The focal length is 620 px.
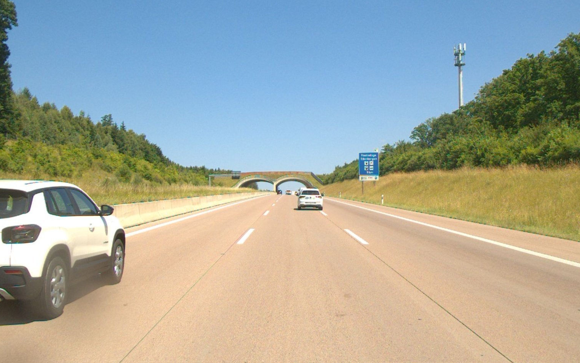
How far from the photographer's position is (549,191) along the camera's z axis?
33.0m

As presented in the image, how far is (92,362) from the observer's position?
5366 millimetres

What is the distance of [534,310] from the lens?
25.3 ft

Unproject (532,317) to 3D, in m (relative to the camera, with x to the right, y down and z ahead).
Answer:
(2.91, 1.55, 7.34)

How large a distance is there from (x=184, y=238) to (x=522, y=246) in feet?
31.2

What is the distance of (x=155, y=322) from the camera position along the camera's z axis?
6.96 meters

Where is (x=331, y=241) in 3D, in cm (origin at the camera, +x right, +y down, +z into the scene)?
(118, 162, 1752)

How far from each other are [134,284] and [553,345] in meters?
6.12

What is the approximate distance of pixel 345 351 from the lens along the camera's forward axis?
577cm

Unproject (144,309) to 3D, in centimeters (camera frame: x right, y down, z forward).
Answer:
(-181, 151, 770)

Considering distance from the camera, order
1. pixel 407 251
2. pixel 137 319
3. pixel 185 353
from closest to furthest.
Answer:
pixel 185 353 < pixel 137 319 < pixel 407 251

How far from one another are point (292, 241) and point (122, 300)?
9387 millimetres

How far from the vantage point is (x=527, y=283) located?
9.98m

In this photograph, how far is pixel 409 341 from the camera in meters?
6.18

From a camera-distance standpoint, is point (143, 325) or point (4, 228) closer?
point (4, 228)

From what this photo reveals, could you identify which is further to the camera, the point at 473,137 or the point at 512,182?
the point at 473,137

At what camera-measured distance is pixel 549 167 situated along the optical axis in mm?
39774

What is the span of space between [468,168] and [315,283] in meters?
53.8

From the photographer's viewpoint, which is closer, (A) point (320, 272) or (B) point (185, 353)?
(B) point (185, 353)

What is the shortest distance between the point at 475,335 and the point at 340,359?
5.63 feet

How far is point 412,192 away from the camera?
68.0 meters

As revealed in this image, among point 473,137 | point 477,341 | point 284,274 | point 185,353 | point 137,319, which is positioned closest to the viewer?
point 185,353

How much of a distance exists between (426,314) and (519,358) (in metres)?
2.06
